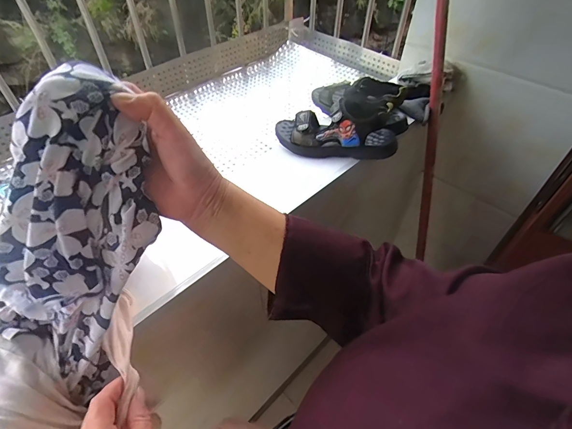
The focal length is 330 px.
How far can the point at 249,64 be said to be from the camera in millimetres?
1158

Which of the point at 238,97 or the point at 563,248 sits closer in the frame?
the point at 563,248

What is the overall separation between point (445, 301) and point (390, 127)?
428 millimetres

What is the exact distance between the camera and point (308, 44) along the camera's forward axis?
3.794ft

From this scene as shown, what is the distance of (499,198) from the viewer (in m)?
0.812

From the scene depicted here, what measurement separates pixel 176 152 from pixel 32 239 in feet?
0.409

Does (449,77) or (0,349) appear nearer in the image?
(0,349)

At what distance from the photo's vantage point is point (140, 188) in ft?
0.858

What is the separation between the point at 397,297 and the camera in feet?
0.914

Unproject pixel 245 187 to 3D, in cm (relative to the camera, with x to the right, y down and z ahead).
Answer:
(-10.5, -7.1, 85.0)

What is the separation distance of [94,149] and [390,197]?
0.745 meters

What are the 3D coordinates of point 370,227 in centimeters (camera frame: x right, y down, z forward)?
(24.4, 3.8, 94.4)

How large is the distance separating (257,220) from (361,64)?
3.154ft

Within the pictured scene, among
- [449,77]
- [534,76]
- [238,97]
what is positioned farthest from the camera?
[238,97]

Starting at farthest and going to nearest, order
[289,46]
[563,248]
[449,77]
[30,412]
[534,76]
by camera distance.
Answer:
[289,46]
[449,77]
[534,76]
[563,248]
[30,412]

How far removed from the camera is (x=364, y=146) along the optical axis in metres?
0.550

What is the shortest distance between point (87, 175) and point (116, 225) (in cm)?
4.4

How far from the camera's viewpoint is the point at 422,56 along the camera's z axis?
77.7cm

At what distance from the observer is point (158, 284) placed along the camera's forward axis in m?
0.657

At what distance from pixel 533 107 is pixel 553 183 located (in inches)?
10.39

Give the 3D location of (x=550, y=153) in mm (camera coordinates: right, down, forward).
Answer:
(577, -132, 714)

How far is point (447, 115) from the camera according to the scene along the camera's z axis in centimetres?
79.2
